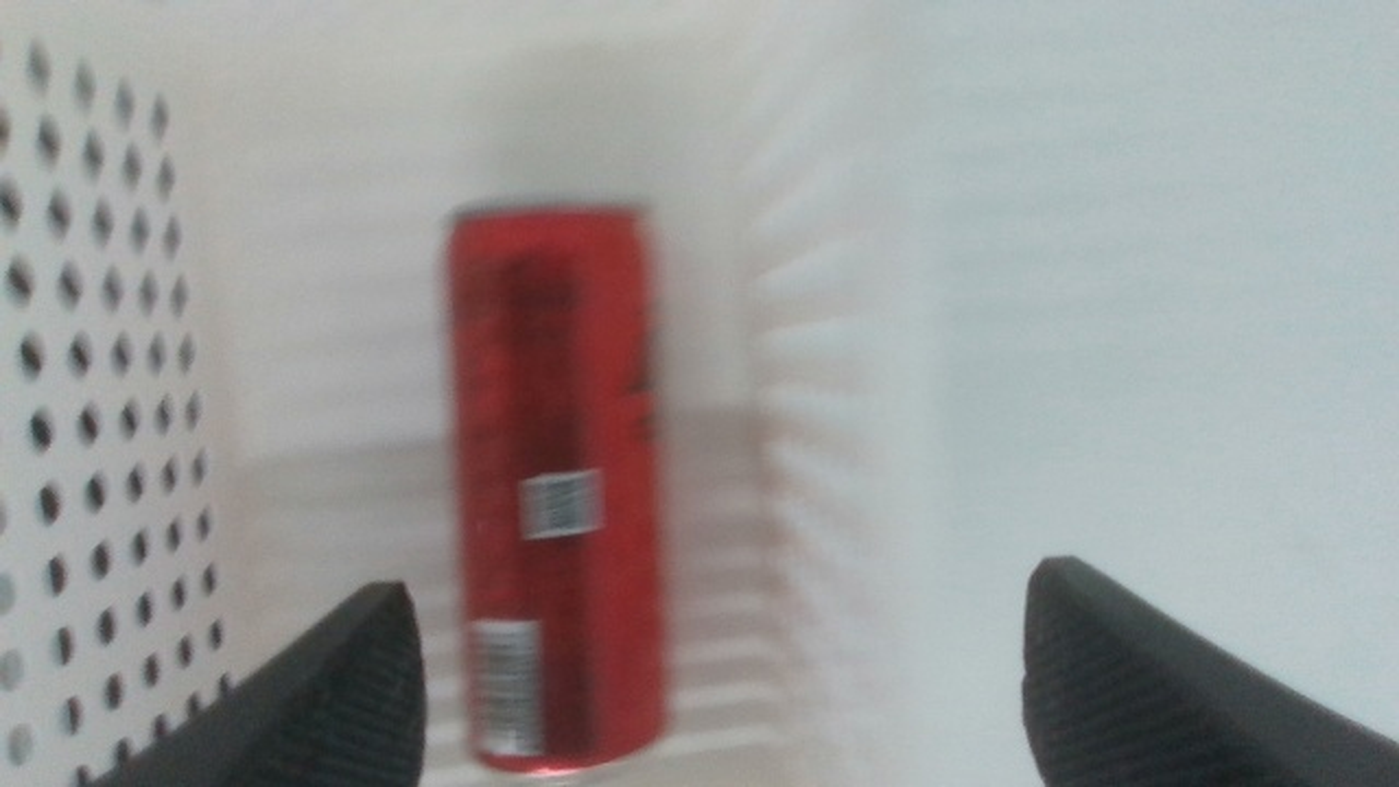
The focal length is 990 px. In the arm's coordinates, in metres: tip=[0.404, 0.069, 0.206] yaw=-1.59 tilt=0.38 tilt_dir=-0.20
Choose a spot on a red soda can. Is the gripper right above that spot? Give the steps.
Red soda can: at (551, 482)
Where the gripper would land: (678, 507)
Offset right in the image ≈ -0.030 m
Offset up in the image ≈ 0.013 m
Image right, in the arm's axes = (cos(yaw), sin(yaw)) = (cos(-1.59), sin(-1.59)) = (-0.019, -1.000)
Image up, in the arm's axes = (-sin(yaw), cos(yaw)) = (1.000, -0.019)
Move = offset right · image right + offset up · image up = -0.030 · (-0.019, -1.000) + 0.013 · (1.000, -0.019) = (0.014, 0.030) m
Goal = tip + move = (0.404, 0.069) + (0.014, 0.030) = (0.418, 0.099) m
Distance to move = √(0.014² + 0.030²) = 0.033 m
Lined up (within 0.02 m)? 0.033 ≥ 0.02, so no
